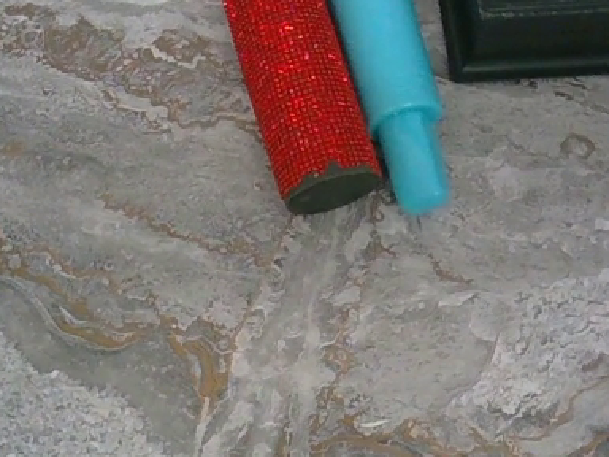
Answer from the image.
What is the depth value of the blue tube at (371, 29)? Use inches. About 9.6in.
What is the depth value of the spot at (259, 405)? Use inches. About 9.0in.
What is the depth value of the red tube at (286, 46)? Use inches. About 9.4in.
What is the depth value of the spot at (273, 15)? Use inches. About 9.5in.
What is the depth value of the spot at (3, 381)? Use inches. About 9.1in.
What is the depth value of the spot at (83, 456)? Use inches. About 8.8in.
